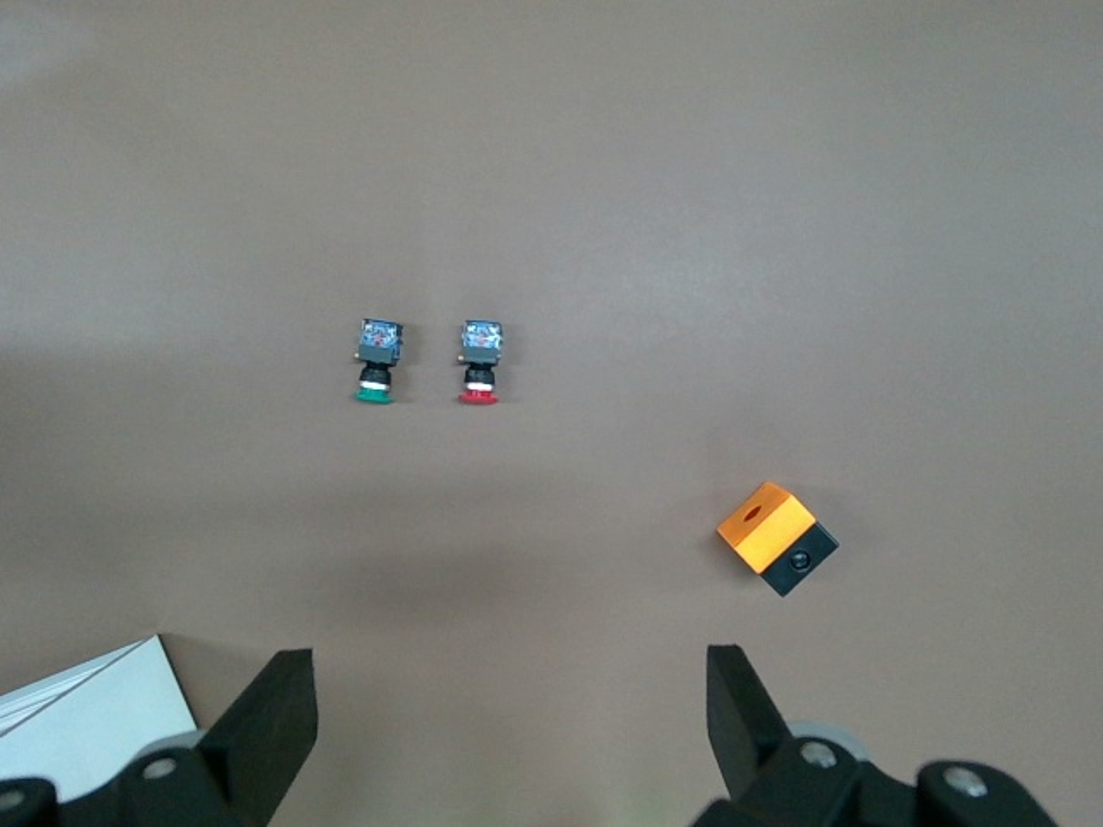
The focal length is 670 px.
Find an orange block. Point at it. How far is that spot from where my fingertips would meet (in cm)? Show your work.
Where the fingertips would meet: pixel (511, 658), depth ≈ 16.4 cm
Orange block: pixel (767, 524), depth ≈ 59.3 cm
Forward = object depth - fingertip depth = 59.3 - 16.4 = 42.9 cm
Right of the fingertips ≈ 20.0 cm
Down from the fingertips ≈ 3.7 cm
Distance = sqrt(forward^2 + right^2 + down^2) = sqrt(42.9^2 + 20.0^2 + 3.7^2) = 47.5 cm
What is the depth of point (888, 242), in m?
0.645
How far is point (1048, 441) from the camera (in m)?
0.658
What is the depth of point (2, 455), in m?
0.678
